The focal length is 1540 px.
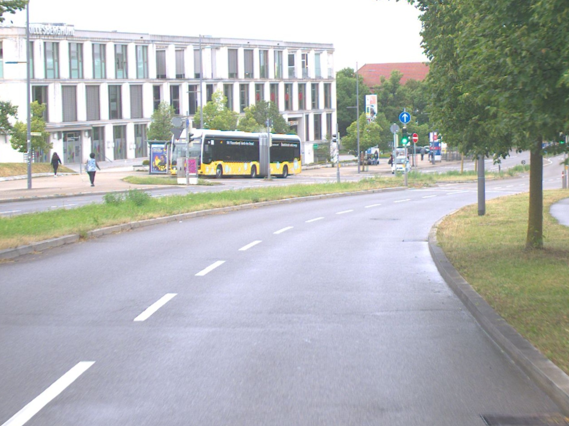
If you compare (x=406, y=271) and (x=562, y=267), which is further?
(x=406, y=271)

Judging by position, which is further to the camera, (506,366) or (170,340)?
(170,340)

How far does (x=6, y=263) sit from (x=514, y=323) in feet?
34.2

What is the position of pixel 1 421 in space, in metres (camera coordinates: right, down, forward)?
(-1.69, 1.23, 9.18)

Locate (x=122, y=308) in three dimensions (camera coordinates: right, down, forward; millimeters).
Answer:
(-1711, 1001, 16268)

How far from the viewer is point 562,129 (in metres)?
12.4

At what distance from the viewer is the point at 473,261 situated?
72.2 ft

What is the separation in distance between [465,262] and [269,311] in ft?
22.4

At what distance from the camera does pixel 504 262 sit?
71.2 ft

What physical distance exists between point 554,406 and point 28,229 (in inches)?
774

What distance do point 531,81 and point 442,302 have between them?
17.0ft

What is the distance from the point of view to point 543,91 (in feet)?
40.5

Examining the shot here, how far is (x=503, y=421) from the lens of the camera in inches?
371

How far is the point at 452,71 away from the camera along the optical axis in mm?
20929

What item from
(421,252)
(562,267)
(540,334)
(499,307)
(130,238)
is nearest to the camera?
(540,334)

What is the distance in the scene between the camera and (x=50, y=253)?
81.7 feet

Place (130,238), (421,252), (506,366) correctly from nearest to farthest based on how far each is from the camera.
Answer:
(506,366) < (421,252) < (130,238)

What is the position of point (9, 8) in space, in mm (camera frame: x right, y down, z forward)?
(-4314, -3186, 24135)

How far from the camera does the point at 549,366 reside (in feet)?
35.8

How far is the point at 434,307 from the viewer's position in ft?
54.5

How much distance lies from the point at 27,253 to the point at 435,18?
7317 millimetres

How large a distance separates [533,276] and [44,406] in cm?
1026

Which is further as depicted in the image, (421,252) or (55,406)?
(421,252)
